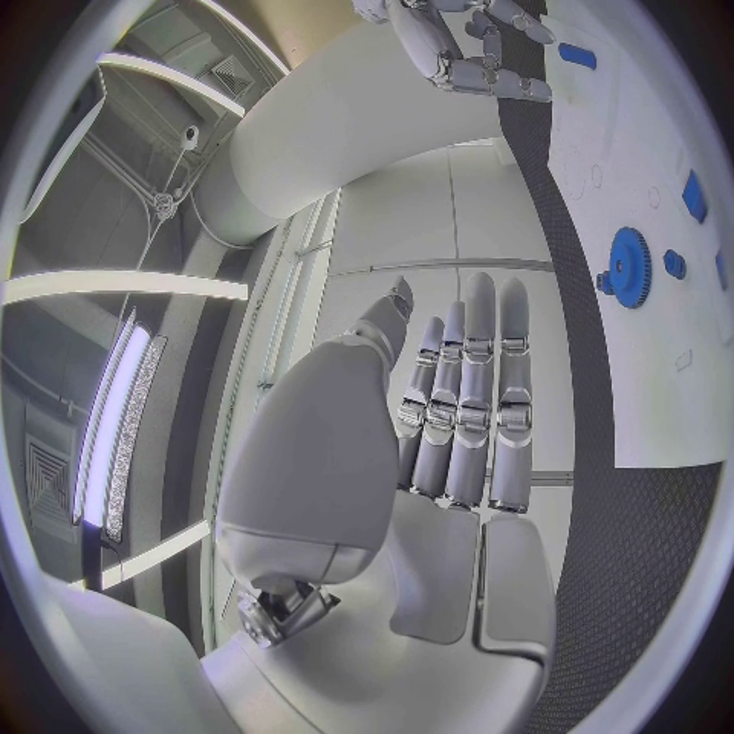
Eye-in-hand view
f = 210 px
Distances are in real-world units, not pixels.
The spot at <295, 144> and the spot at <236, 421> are 1.63 m apart.
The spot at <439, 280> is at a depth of 1.04 m.
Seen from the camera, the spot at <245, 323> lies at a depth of 1.47 m.
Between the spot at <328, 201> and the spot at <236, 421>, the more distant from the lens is the spot at <328, 201>.
